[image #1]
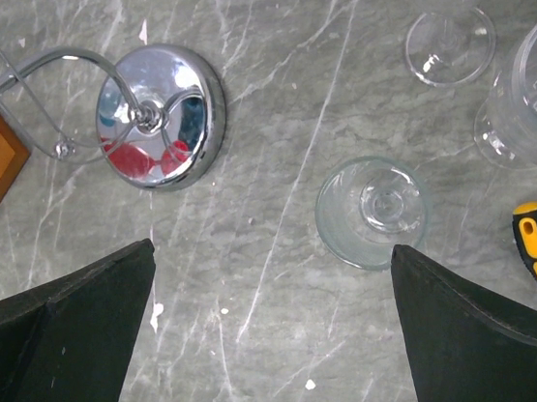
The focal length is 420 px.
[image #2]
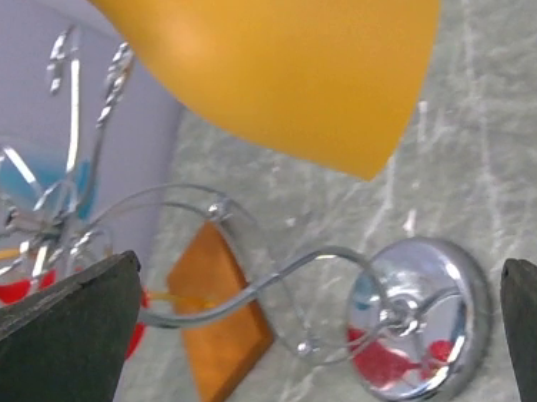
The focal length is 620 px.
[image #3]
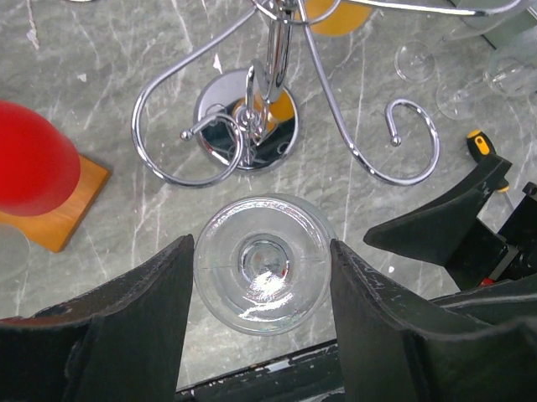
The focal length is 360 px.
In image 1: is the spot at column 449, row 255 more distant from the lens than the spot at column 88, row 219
no
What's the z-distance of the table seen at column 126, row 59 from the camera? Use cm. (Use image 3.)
Looking through the camera, the table seen at column 126, row 59 is about 49.2 centimeters away.
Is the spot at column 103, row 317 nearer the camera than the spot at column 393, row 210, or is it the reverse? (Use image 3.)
From the camera's viewpoint, the closer of the spot at column 103, row 317 and the spot at column 393, row 210 is the spot at column 103, row 317.
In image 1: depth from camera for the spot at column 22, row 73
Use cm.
The spot at column 22, row 73 has a depth from the camera of 28.8 centimeters.
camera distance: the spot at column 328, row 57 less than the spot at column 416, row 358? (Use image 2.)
yes
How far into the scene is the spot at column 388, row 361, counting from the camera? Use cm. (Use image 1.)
The spot at column 388, row 361 is at a depth of 35.7 centimeters.
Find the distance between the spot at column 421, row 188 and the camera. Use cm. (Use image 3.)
Looking through the camera, the spot at column 421, row 188 is about 53.8 centimeters away.
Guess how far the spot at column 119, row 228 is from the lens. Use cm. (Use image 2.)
Measured from the camera, the spot at column 119, row 228 is 96.9 centimeters away.
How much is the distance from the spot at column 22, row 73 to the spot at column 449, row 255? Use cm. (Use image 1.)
The distance from the spot at column 22, row 73 to the spot at column 449, row 255 is 34.2 centimeters.
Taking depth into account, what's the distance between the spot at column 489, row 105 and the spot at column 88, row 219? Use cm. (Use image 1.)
The Euclidean distance from the spot at column 489, row 105 to the spot at column 88, row 219 measures 41.9 centimeters.
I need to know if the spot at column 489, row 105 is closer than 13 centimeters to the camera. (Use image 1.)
no
